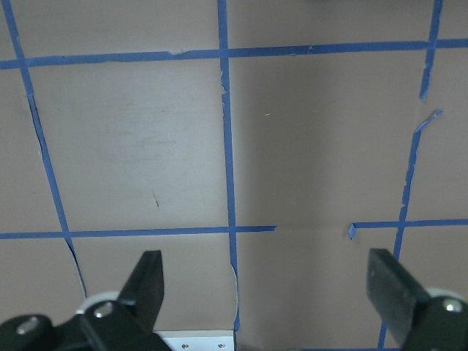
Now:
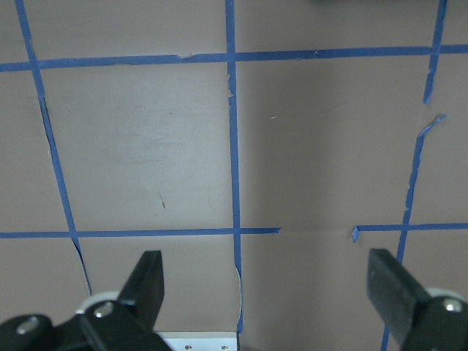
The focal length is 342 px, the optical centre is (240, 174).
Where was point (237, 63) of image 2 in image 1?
[230, 59]
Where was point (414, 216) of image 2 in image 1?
[410, 213]
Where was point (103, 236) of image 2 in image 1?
[97, 236]
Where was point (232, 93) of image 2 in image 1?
[226, 89]
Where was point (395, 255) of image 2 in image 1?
[392, 252]
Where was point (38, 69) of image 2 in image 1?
[26, 67]
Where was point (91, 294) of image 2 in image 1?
[87, 294]
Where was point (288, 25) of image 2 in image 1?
[282, 19]
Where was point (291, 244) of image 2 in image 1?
[287, 242]
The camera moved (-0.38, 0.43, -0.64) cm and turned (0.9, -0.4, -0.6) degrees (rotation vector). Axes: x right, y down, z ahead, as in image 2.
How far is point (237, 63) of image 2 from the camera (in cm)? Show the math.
In image 1: (230, 59)
Lens distortion: small
Corrected for the turn = (230, 59) rotated by (-0.9, 0.4, 0.6) degrees = (234, 65)
Shift in x = 234 - 237 = -3 px, too small to triangulate
Depth ≈ 40.3 cm
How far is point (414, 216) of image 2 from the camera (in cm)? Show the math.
In image 1: (410, 213)
Lens distortion: small
Corrected for the turn = (410, 213) rotated by (-0.9, 0.4, 0.6) degrees = (413, 220)
Shift in y = 220 - 216 = 4 px, too small to triangulate
Depth ≈ 47.4 cm
